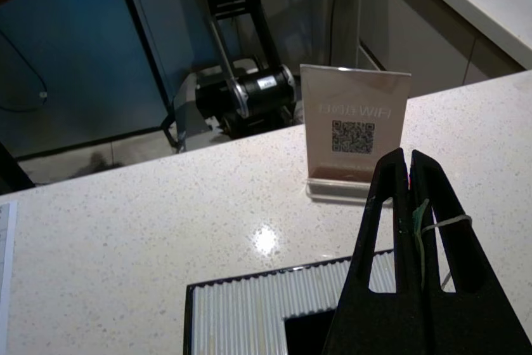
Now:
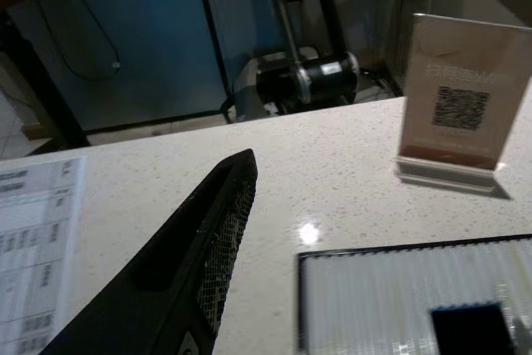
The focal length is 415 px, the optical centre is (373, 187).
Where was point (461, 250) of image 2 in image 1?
[314, 270]
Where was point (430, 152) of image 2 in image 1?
[336, 173]
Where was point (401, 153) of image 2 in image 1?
[310, 175]
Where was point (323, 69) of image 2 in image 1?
[259, 83]
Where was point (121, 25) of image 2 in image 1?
[48, 47]
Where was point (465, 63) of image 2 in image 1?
[349, 101]
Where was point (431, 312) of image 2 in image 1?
[285, 319]
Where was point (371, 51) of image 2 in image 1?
[310, 59]
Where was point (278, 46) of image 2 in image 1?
[215, 60]
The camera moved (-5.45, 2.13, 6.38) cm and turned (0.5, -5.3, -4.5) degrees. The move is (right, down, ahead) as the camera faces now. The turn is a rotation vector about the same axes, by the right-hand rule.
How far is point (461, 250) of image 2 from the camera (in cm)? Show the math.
Same point in image 1: (314, 270)
Lens distortion: small
Without the rotation = (314, 270) rotated by (-0.5, 5.3, 4.5) degrees = (346, 270)
Parallax in x = 346 − 461 = -115 px
Pixels from centre = 346 − 373 = -27 px
Depth = (focal length × move right − pixels from centre × move ahead) / parallax = (415 × (-5.45) − (-27) × 6.38) / (-115) = (-2261.75 − (-172.26)) / (-115) = -2089.49 / (-115) = 18.2 cm
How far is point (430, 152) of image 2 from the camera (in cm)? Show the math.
Same point in image 1: (336, 173)
Lens distortion: small
Without the rotation = (336, 173) rotated by (-0.5, 5.3, 4.5) degrees = (376, 175)
Parallax in x = 376 − 430 = -54 px
Pixels from centre = 376 − 373 = 3 px
Depth = (focal length × move right − pixels from centre × move ahead) / parallax = (415 × (-5.45) − 3 × 6.38) / (-54) = (-2261.75 − 19.14) / (-54) = -2280.89 / (-54) = 42.2 cm
